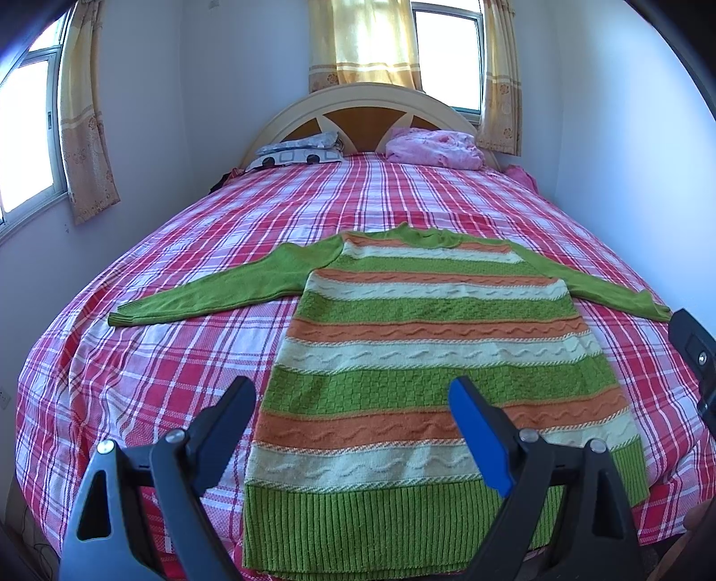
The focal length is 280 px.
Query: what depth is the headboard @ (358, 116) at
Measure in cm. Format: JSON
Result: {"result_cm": 146.1}
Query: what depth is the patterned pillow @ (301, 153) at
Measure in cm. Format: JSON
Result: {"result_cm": 138.4}
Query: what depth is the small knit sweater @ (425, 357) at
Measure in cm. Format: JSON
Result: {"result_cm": 26.4}
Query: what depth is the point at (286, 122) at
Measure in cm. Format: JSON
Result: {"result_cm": 150.9}
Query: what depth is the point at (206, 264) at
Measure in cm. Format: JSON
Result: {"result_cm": 49.0}
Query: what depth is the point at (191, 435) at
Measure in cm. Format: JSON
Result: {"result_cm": 7.1}
